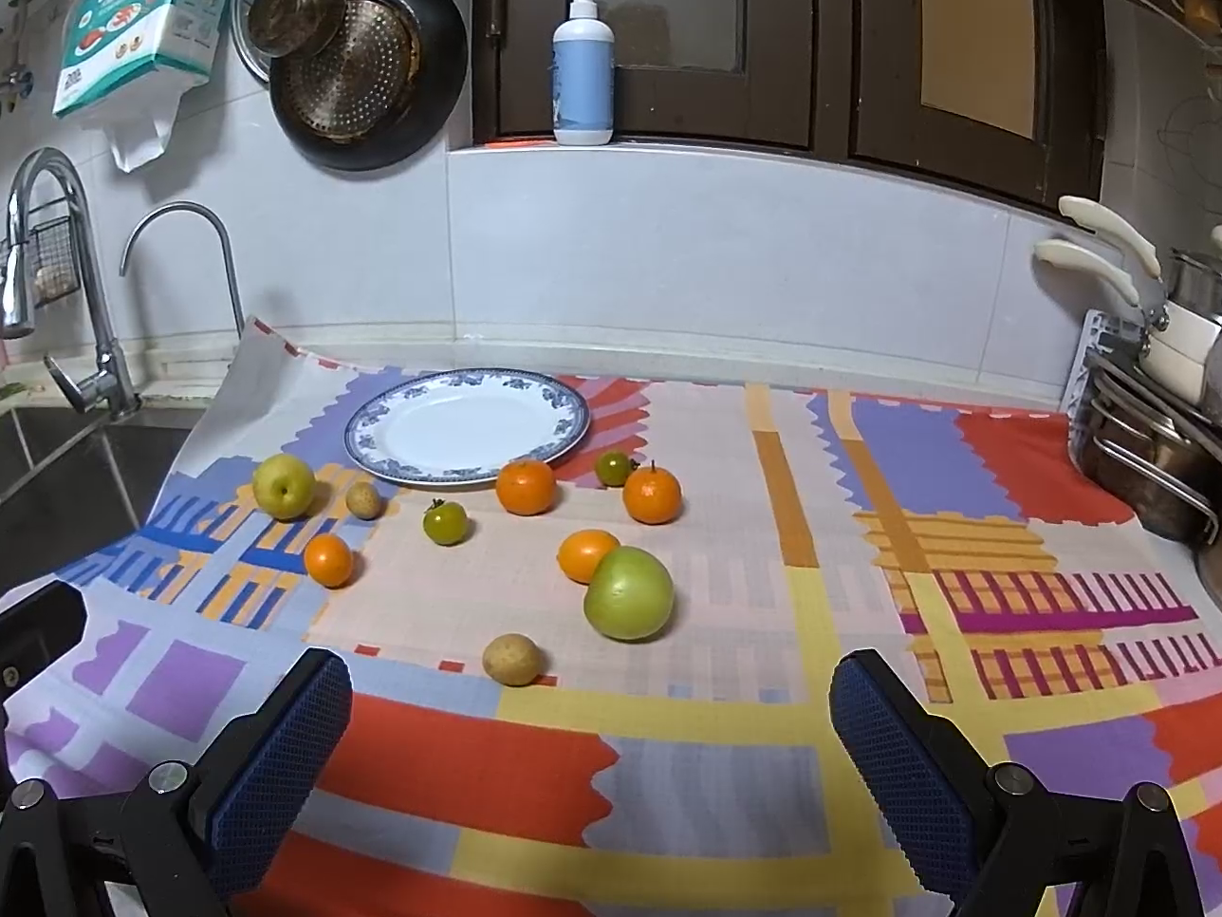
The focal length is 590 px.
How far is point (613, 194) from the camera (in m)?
0.50
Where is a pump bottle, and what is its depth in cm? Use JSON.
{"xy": [583, 78], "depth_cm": 45.0}
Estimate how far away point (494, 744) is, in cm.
24.5
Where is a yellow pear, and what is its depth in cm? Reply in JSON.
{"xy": [283, 487], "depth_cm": 37.3}
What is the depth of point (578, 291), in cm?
56.0
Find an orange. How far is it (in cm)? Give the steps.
Position in the image: (584, 554)
Edges: (565, 575), (601, 529)
Apparent size = √((601 - 565)² + (575 - 529)²) = 58 px
Actual size ≈ 3.4 cm
Depth = focal length × actual size / apparent size = 590 × 3.4 / 58 = 34.6 cm
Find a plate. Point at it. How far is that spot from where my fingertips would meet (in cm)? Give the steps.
Where the fingertips would meet: pixel (595, 639), depth ≈ 12.9 cm
Plate: pixel (555, 404), depth ≈ 53.3 cm
Ahead = object depth - fingertip depth = 53.3 - 12.9 = 40.4 cm
Right of the fingertips ≈ -3.4 cm
Down from the fingertips ≈ -10.4 cm
Distance = √(ahead² + right² + down²) = √(40.4² + (-3.4)² + (-10.4)²) = 41.9 cm
